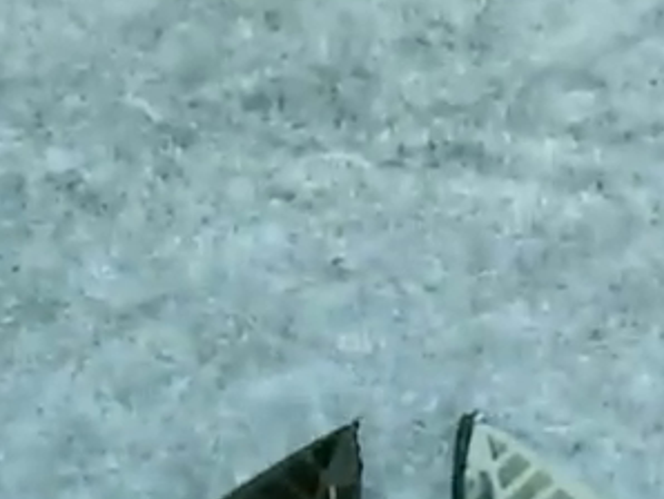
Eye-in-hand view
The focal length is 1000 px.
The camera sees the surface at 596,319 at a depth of 117 millimetres.
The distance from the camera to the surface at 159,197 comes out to 126 millimetres.
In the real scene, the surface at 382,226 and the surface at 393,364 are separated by 17 millimetres, point to point.
